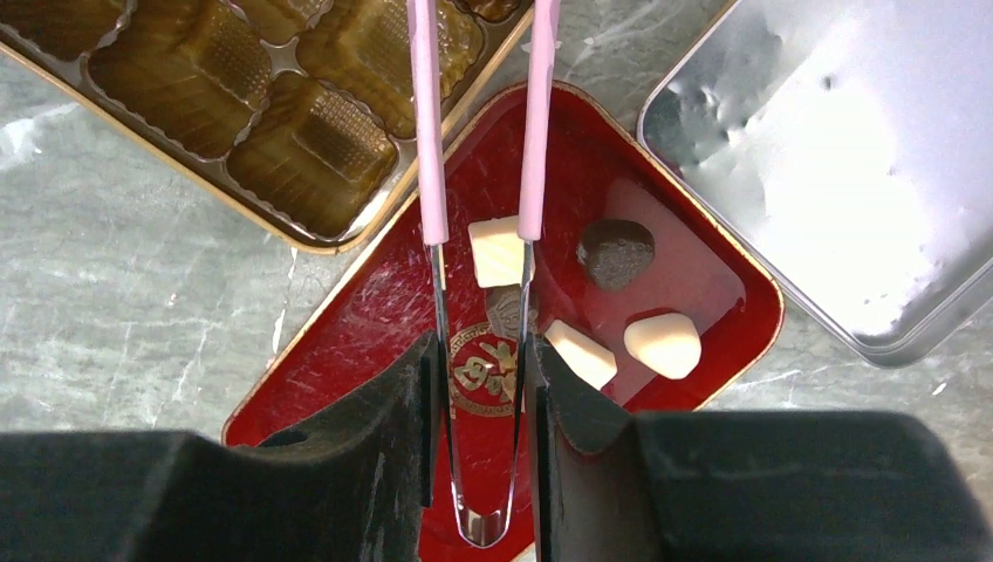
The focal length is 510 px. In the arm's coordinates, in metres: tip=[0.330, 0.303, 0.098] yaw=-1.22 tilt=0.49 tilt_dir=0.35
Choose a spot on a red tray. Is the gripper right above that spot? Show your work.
Red tray: pixel (705, 281)
Spot straight below the gripper: (492, 262)
Gap right in the image ≈ 0.100 m
Gap up in the image ≈ -0.017 m
Image right, in the arm's axes = (cos(yaw), sin(yaw)) = (cos(-1.22), sin(-1.22)) = (0.344, -0.939)
Image up, in the arm's axes = (-sin(yaw), cos(yaw)) = (0.939, 0.344)
Move = gap right * image right + gap up * image up = 0.100 * (0.344, -0.939) + (-0.017) * (0.939, 0.344) = (0.018, -0.100) m
Target = tip + move = (0.330, 0.303) + (0.018, -0.100) = (0.348, 0.203) m
Distance to move = sqrt(0.018^2 + (-0.100)^2) = 0.102 m
Lined up (within 0.02 m)? 0.102 >= 0.02, so no
